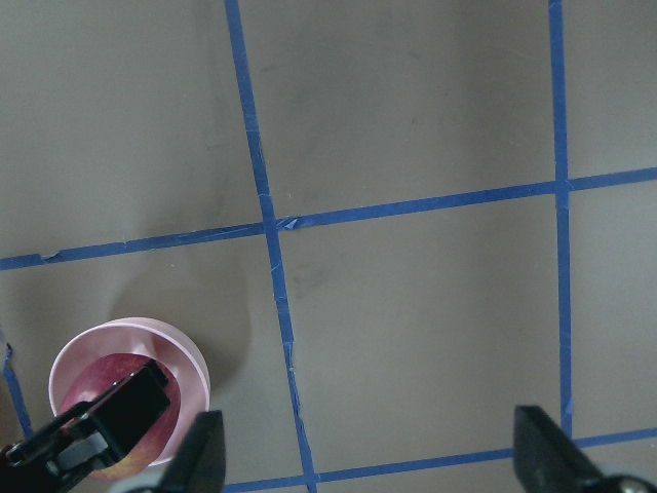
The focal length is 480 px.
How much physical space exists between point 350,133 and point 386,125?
0.028 metres

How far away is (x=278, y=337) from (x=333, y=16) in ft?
0.832

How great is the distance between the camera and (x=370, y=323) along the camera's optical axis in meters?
0.399

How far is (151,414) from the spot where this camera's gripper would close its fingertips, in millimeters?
150

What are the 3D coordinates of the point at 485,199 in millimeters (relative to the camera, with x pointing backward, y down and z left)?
(-377, -38, -123)

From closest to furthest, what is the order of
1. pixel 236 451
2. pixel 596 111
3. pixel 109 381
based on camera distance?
pixel 109 381 < pixel 596 111 < pixel 236 451

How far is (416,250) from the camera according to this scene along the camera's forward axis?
0.385 metres

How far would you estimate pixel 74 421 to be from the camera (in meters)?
0.224

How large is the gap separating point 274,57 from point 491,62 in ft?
0.527

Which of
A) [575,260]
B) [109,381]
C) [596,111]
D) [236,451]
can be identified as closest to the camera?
[109,381]

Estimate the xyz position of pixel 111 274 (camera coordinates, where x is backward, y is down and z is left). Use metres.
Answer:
(-0.388, 0.022, 0.178)

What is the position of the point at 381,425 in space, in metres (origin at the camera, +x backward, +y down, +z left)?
(-0.422, 0.157, -0.046)

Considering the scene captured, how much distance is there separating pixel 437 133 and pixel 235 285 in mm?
201

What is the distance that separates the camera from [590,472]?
110mm

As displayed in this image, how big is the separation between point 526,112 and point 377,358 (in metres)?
0.230

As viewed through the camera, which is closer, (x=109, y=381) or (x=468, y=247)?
(x=109, y=381)

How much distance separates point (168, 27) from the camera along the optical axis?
0.346 meters

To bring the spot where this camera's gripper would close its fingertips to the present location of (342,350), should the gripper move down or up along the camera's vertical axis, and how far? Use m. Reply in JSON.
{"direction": "down", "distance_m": 0.029}

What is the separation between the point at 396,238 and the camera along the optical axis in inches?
15.07

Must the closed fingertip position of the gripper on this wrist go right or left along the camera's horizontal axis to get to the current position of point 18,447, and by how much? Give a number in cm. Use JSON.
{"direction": "left", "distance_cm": 16.4}

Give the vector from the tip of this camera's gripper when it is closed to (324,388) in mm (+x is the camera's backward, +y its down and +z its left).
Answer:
(-253, 64, 16)

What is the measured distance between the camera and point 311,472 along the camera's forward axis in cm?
43.3

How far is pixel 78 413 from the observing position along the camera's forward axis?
0.836ft

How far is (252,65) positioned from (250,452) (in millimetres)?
328

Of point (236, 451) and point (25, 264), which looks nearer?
point (25, 264)

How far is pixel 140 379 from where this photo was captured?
0.262 meters

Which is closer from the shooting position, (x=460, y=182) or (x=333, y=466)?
(x=460, y=182)
